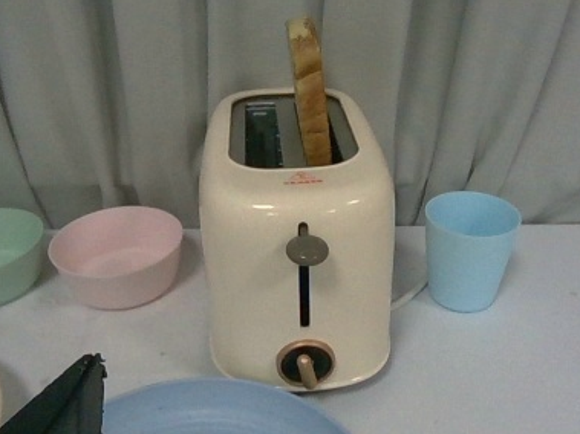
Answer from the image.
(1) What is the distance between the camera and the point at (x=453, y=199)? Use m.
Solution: Roughly 0.531 m.
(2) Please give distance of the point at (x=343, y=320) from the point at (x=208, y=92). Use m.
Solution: roughly 0.244 m
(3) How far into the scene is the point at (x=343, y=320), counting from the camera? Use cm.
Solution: It's 39.5 cm away.
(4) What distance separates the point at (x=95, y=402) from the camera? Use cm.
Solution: Roughly 9.8 cm from the viewpoint.
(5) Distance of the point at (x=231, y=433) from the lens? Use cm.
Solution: The depth is 39.8 cm.
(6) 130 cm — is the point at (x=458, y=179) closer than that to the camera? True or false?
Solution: true
